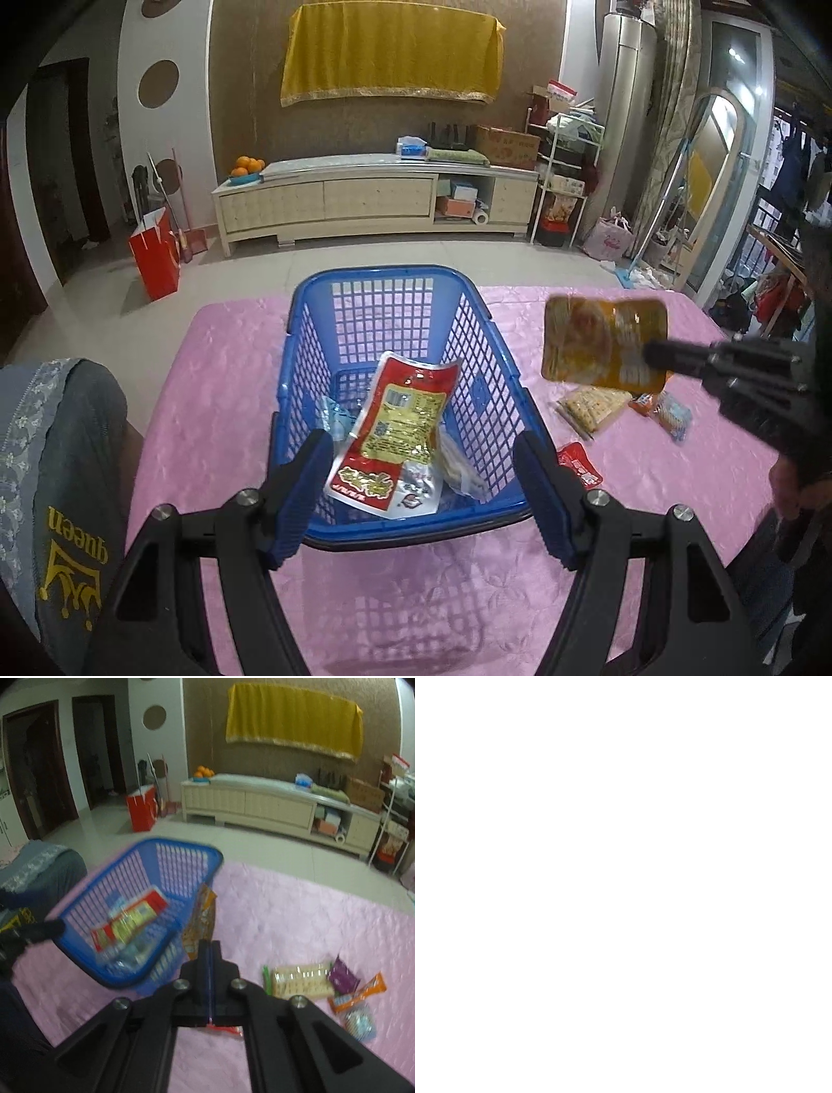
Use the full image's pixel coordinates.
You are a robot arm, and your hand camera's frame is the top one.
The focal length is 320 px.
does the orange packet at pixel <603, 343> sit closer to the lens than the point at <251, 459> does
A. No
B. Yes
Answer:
B.
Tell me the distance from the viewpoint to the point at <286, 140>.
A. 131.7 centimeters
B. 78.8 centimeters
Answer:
A.
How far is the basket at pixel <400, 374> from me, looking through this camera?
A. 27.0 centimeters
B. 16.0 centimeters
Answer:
A.
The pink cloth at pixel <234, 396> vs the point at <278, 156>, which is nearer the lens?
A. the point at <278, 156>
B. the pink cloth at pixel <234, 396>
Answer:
B.
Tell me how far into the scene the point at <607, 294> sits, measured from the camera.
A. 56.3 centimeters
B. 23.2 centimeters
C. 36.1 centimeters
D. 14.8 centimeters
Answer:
A.
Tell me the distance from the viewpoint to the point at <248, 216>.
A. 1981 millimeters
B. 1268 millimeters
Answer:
B.
